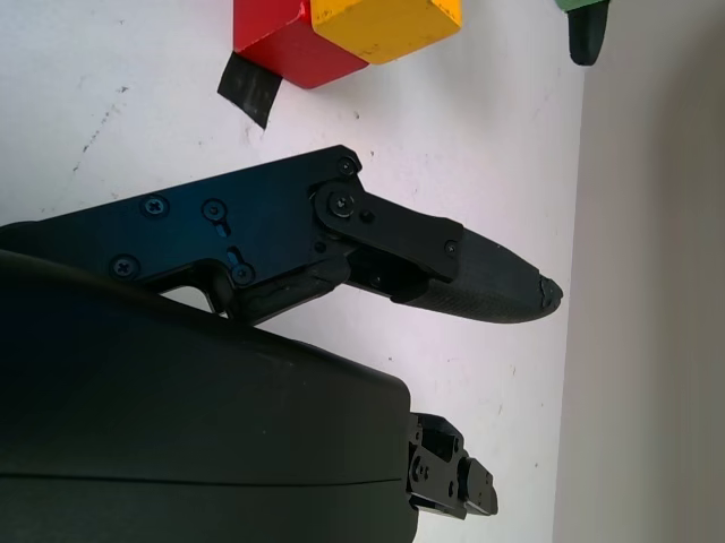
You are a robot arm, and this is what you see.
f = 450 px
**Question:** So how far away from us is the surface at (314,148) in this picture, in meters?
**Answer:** Somewhere near 0.251 meters.

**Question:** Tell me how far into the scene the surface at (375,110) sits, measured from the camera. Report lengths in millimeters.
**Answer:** Roughly 299 millimeters.

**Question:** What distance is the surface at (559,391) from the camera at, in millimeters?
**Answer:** Looks like 616 millimeters.

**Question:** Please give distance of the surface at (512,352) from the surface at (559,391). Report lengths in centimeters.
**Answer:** 19.2 centimeters

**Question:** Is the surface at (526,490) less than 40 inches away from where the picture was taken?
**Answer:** Yes.

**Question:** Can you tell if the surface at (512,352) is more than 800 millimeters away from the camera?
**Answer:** No.

